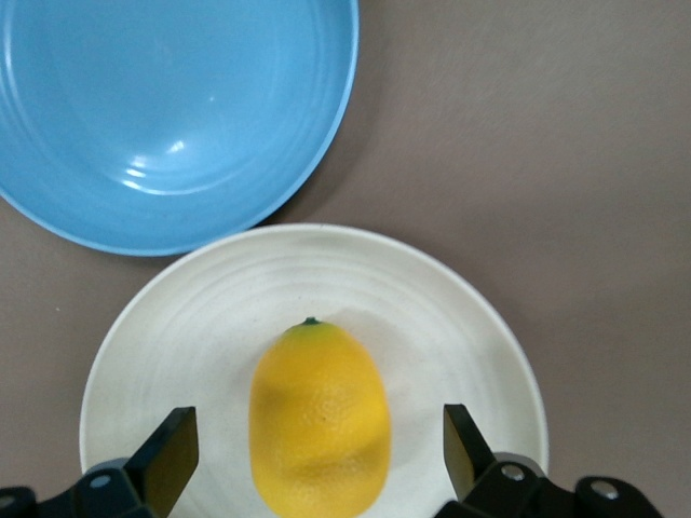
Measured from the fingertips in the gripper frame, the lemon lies 0 mm left, 3 mm down and 1 mm forward.
